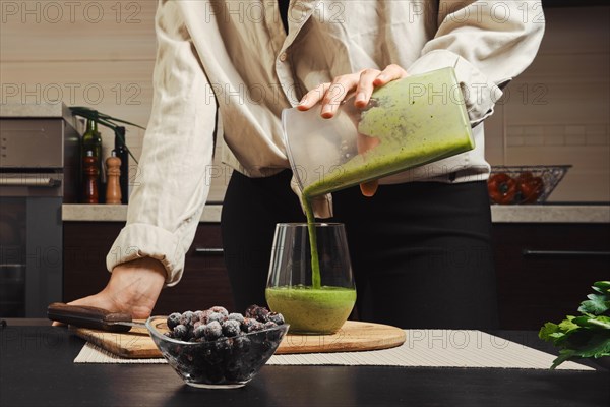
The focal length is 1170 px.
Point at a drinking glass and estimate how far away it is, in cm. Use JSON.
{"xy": [309, 281], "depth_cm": 118.6}
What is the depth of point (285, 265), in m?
1.190
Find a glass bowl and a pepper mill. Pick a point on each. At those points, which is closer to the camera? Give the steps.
Glass bowl: pixel (217, 355), depth ≈ 92.5 cm
Pepper mill: pixel (113, 179), depth ≈ 266.1 cm
Comparison: 92.5 < 266.1
Closer to the camera: glass bowl
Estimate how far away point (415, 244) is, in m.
1.377
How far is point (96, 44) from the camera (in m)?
2.992
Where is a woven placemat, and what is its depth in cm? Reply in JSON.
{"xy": [404, 354], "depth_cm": 110.1}
